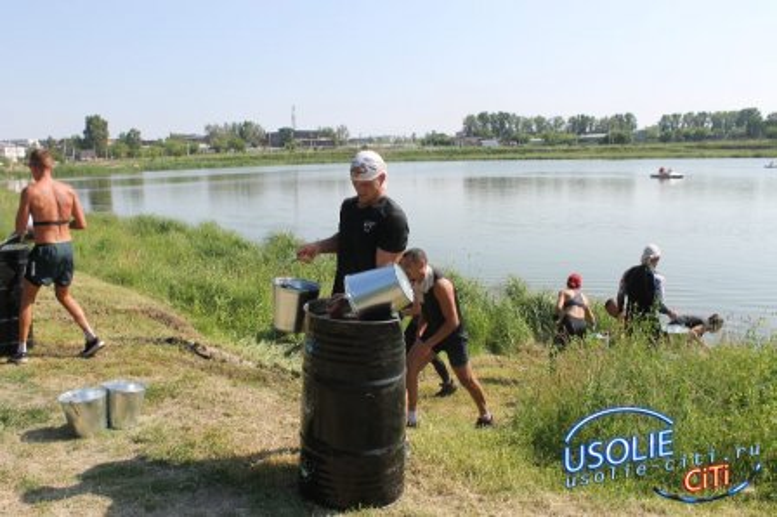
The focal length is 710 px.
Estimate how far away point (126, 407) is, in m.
4.795
